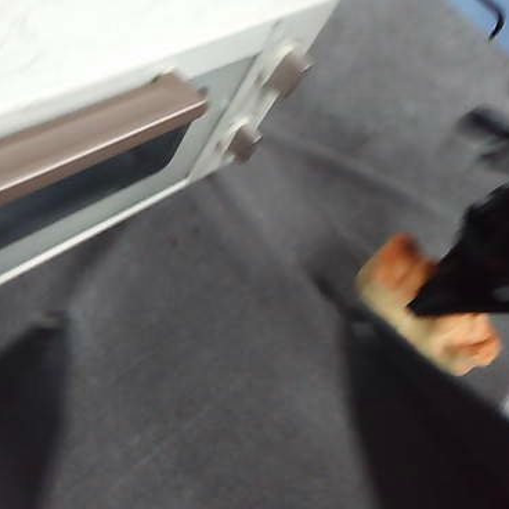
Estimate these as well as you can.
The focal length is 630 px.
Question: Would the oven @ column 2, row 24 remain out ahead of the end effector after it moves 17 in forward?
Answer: No

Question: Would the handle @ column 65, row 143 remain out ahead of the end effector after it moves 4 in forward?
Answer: Yes

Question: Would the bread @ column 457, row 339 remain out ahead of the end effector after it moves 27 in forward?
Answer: No

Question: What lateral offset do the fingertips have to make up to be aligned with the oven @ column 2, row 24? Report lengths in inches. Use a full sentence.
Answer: Seen from the wrist camera, the oven @ column 2, row 24 is offset from the fingertips by 4 in to the left.

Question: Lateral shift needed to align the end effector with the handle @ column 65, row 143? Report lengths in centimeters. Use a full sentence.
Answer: The off-center distance of the handle @ column 65, row 143 from the gripper centerline is 6 cm to the left.

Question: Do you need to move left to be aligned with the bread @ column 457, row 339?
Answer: No

